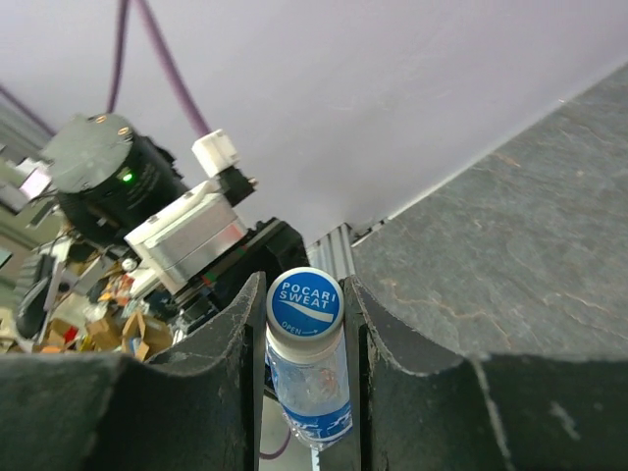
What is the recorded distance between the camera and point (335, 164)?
0.752 metres

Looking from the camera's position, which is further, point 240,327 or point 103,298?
point 103,298

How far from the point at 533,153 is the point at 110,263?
0.826m

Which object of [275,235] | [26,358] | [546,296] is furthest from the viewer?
[546,296]

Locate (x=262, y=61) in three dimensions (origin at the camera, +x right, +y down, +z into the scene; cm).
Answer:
(-8.1, -28.6, 62.4)

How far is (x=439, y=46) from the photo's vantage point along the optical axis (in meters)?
0.627

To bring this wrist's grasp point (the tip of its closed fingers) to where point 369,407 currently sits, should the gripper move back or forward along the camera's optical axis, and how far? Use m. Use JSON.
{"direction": "back", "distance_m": 0.079}

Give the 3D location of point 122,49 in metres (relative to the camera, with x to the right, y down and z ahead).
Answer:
(-0.298, -0.294, 0.597)

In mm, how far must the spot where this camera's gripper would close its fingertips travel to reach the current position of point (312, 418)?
71

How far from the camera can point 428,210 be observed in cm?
69.1

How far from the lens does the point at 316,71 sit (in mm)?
639

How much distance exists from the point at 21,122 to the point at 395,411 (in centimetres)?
81.2

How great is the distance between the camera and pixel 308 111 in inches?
26.84

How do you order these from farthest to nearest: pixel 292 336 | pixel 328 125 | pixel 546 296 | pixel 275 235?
pixel 328 125
pixel 546 296
pixel 275 235
pixel 292 336

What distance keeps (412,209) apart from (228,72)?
1.328 feet

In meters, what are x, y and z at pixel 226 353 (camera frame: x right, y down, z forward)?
(-0.017, 0.024, 0.077)

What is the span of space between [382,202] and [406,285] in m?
0.245

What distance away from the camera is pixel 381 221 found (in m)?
0.794

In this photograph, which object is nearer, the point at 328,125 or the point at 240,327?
the point at 240,327

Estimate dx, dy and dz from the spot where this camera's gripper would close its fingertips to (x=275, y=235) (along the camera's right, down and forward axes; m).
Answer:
(-0.020, -0.019, 0.084)

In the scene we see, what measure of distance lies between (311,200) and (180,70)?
0.342 m

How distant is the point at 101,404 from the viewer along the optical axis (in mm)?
32

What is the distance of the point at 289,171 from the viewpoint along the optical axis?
29.73 inches

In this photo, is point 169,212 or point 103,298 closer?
point 169,212

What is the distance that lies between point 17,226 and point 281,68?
17.909 feet

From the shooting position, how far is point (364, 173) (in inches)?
30.25

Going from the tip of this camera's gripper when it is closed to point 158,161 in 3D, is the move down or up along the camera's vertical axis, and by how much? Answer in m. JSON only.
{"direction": "up", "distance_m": 0.066}
